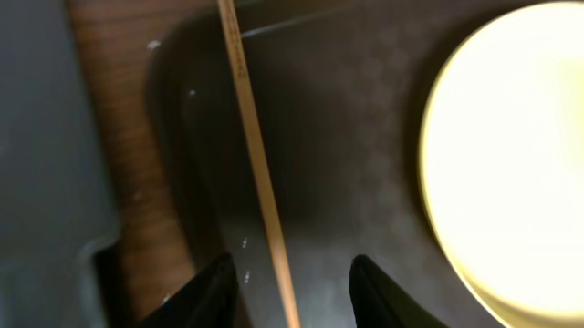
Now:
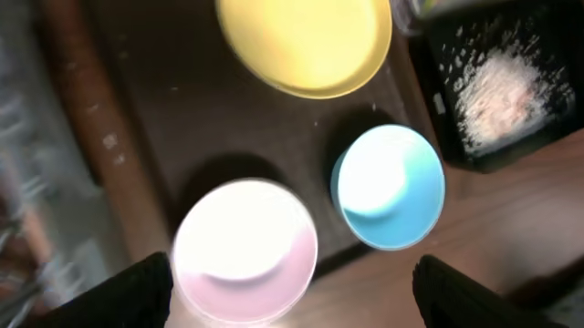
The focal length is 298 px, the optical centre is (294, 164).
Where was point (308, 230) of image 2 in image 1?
out of view
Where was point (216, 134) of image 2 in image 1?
out of view
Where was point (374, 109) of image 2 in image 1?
out of view
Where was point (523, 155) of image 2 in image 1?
out of view
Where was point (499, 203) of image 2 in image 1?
out of view
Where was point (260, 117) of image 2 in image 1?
out of view
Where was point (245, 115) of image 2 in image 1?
out of view
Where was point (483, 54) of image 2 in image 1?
out of view
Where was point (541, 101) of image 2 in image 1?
out of view
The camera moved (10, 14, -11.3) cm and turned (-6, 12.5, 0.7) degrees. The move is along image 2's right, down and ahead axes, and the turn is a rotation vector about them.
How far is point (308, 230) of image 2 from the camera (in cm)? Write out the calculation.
Same point in image 1: out of view, so can't triangulate
Depth ~ 26.1 cm
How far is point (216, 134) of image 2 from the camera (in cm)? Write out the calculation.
Same point in image 1: out of view, so can't triangulate
Depth ~ 28.6 cm
